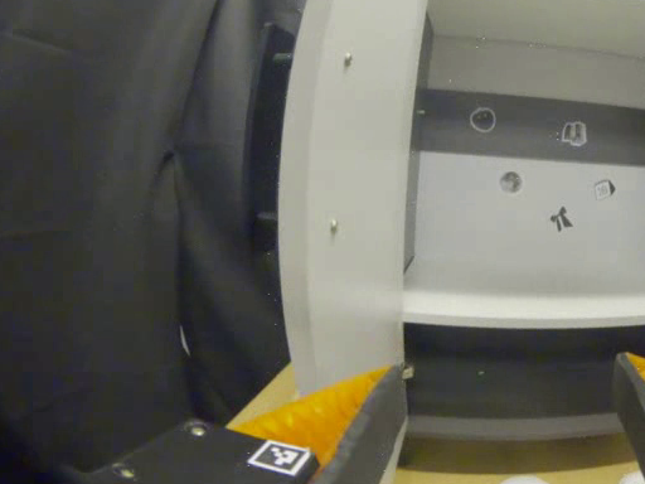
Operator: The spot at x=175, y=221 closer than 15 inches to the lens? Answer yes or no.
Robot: No.
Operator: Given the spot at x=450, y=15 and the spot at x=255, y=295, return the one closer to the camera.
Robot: The spot at x=450, y=15.
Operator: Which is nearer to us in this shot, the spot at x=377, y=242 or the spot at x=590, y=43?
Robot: The spot at x=377, y=242.
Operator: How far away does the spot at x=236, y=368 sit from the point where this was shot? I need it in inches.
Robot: ~37.3 inches.
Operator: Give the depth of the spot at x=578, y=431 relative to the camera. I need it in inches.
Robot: ~17.0 inches.
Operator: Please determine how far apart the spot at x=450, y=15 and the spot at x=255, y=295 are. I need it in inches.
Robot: ~28.5 inches.
